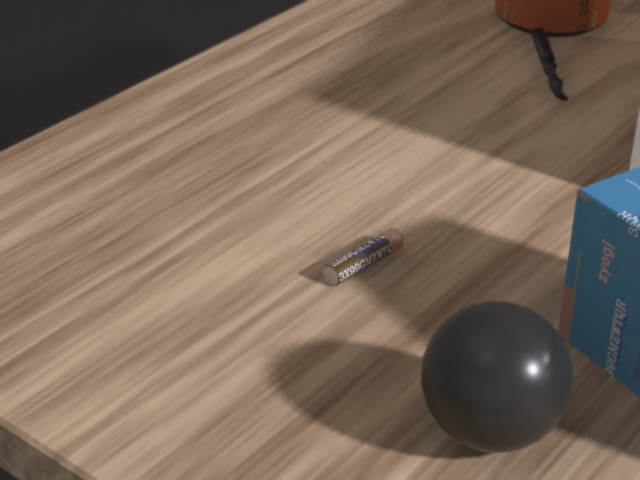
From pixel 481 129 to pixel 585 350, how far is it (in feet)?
0.651

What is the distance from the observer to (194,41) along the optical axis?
248.5 centimetres

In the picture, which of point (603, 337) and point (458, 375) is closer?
point (458, 375)

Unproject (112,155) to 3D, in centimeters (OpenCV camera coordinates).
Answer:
(-11.1, -4.5, 65.8)

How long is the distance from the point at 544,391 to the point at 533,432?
1.7cm

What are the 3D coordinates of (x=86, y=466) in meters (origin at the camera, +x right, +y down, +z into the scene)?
(-0.088, 0.085, 0.464)

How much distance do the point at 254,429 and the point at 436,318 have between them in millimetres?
104

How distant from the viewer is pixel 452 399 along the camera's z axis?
1.455 feet

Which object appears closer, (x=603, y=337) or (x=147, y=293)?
(x=603, y=337)

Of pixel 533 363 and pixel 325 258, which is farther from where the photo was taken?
pixel 325 258

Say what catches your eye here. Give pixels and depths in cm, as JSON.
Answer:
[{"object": "battery", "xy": [363, 256], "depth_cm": 56.4}, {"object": "ball", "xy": [497, 376], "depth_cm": 43.6}]

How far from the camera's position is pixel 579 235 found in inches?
19.56

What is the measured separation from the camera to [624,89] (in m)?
0.723

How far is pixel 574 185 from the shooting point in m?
0.633

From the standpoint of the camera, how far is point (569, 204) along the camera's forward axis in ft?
2.027

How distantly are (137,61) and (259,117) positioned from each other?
176.7 centimetres

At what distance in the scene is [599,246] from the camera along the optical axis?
1.602ft

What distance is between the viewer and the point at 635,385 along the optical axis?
0.495m
